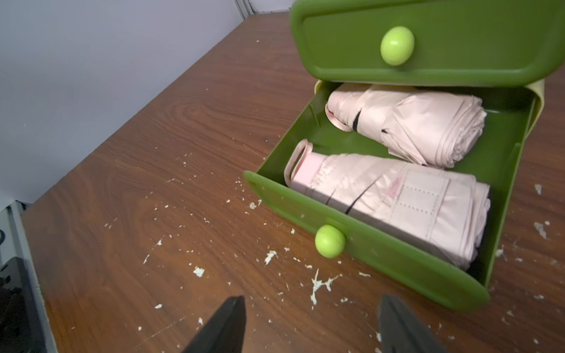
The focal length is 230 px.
> Is pixel <511, 330> less than 7cm away from where the picture was taken?
No.
> Which of these two is further from the camera: pixel <230, 20>, pixel <363, 287>?
pixel <230, 20>
> I want to know how far pixel <230, 20> is from pixel <511, 330>. (in cm) Just the number.
88
> Pixel <284, 76> and pixel <186, 96>: which one is nearer to the camera?
pixel <284, 76>
> If I drew a straight line from pixel <411, 190> to pixel <363, 287>, how long would it be? (in cm) Just the number.
9
> Can you tell how far pixel <337, 309> is from the camera? (in cm) Just the number.
19
